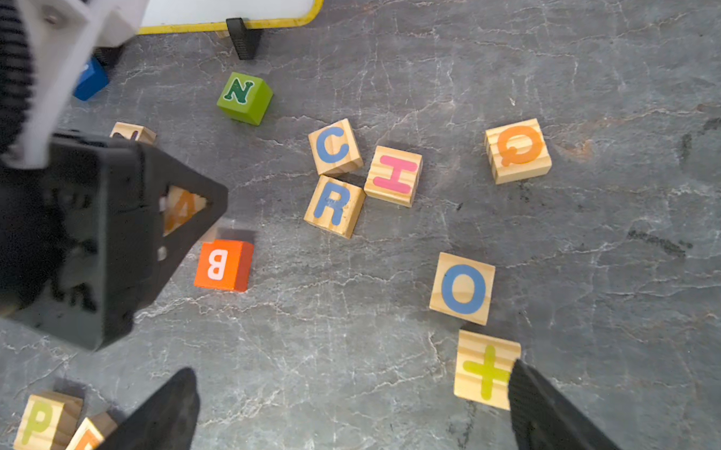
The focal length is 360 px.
The distance between the lens and the counter at pixel <615, 40> is 227 mm.
In this photo, of the spot at <287, 79> and the spot at <345, 153>, the more distant one is the spot at <287, 79>.
The camera sees the spot at <444, 28> at a depth of 255 mm.
Seen from the camera, the spot at <230, 354> lies at a depth of 233 mm.
